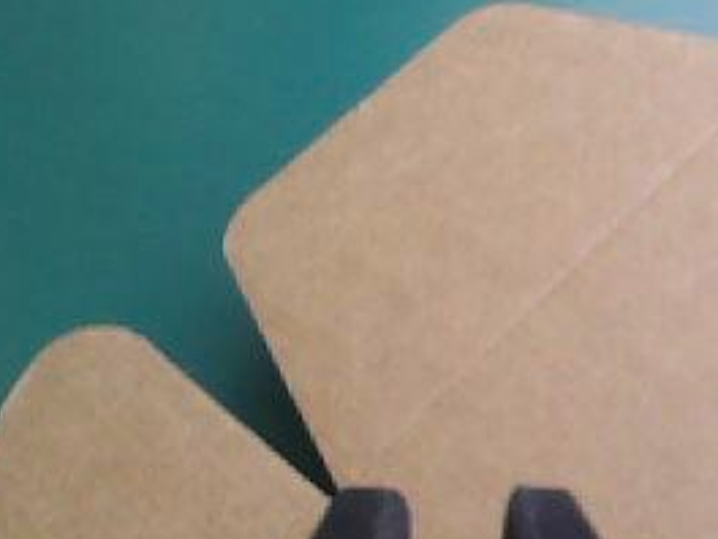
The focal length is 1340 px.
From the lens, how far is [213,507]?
0.362 m

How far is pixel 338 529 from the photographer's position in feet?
0.358

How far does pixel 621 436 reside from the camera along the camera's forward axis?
13.23 inches

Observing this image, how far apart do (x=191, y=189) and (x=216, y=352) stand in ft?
0.263

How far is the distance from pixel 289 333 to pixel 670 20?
0.854 feet

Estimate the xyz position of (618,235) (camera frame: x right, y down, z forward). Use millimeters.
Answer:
(74, -10, 378)

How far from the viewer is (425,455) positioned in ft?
1.113

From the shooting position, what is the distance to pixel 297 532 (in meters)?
0.353

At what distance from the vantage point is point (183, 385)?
0.392 meters

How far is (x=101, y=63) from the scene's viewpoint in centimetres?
53.1

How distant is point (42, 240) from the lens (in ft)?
1.499

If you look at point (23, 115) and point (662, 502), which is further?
point (23, 115)

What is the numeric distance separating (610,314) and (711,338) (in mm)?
27

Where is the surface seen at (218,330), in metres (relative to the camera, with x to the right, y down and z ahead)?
(-0.044, 0.019, 0.425)

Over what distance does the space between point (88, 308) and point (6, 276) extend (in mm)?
32

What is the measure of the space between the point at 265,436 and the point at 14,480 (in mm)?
70

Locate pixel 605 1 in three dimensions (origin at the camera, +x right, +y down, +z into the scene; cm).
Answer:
(10.4, -11.3, 55.9)

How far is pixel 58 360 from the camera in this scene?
1.323 feet

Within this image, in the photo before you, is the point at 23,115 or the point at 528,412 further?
the point at 23,115

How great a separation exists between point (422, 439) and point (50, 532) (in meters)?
0.101

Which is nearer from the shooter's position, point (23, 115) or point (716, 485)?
point (716, 485)
